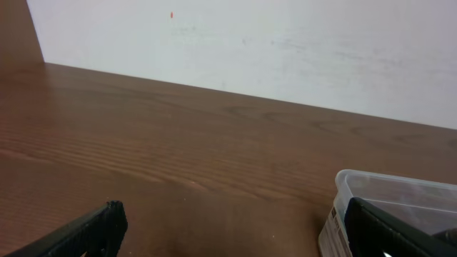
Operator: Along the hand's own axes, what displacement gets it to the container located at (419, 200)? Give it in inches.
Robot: Right 8.0 in, down 4.2 in, forward 4.6 in.
